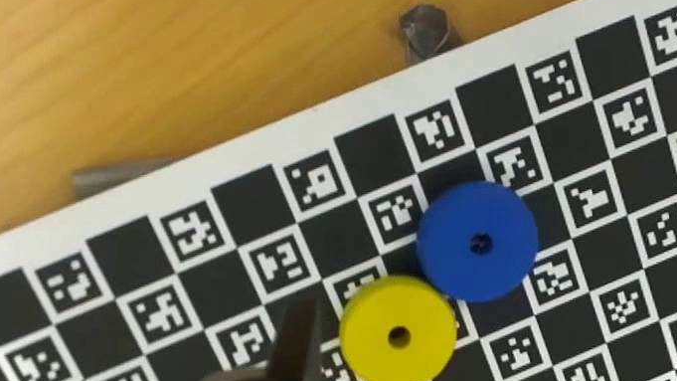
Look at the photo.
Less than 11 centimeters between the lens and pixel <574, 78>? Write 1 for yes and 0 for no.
0

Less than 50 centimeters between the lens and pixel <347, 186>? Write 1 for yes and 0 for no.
1

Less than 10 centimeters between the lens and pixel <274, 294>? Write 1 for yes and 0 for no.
0

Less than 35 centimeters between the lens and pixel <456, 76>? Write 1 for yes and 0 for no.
1

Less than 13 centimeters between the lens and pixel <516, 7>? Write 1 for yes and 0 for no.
0

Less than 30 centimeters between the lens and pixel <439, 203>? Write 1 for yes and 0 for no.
1

